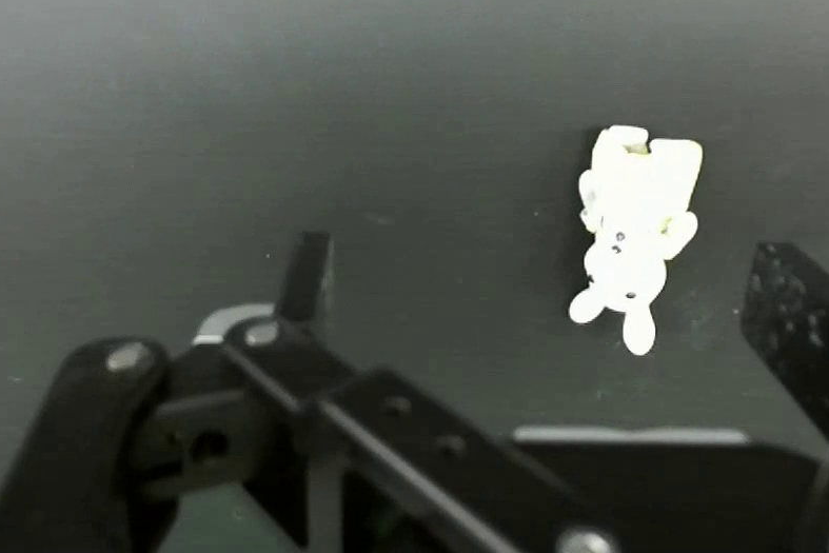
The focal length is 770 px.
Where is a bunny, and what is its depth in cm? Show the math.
Location: (635, 185)
Edges: (627, 346), (644, 129)
Span in pixels = √((644 - 627)² + (346 - 129)²) = 218 px
True span ≈ 9.5 cm
Distance from the camera = focal length · true span / span in pixels = 770 · 9.5 / 218 = 33.6 cm
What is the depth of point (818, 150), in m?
0.321
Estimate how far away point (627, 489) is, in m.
0.087
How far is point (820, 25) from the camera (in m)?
0.301
